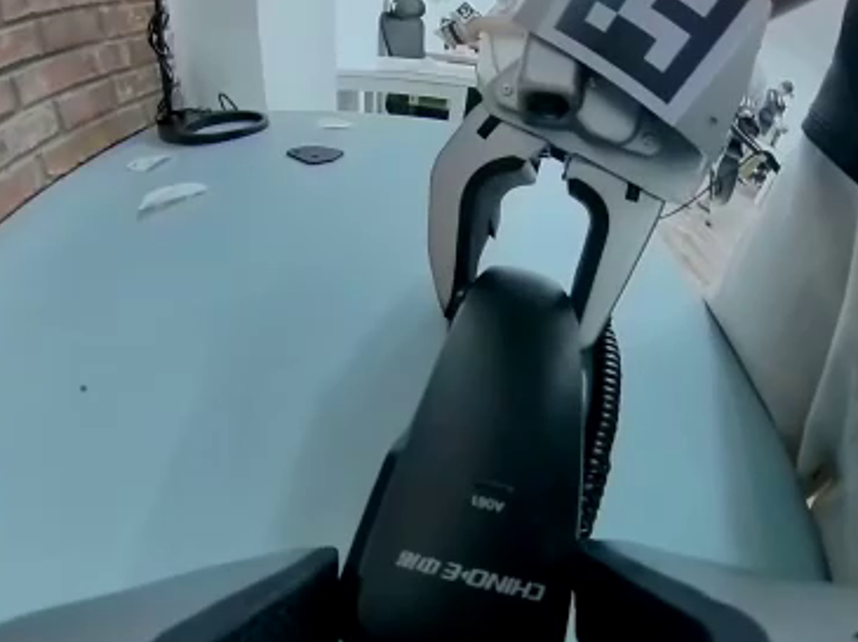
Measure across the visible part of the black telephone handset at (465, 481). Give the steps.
Real size ≈ 6.0 cm
Opposite edges: (382, 470), (579, 498)
Size in the image = √((579 − 382)² + (498 − 470)²) = 199 px
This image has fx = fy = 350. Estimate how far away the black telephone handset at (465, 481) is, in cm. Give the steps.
Distance from the camera = focal length × real size / size in the image = 350 × 6.0 / 199 = 10.6 cm
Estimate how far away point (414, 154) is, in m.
0.402
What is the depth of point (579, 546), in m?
0.096
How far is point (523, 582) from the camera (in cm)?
8.4
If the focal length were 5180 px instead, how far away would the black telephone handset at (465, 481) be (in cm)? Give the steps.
Distance from the camera = focal length × real size / size in the image = 5180 × 6.0 / 199 = 156.2 cm
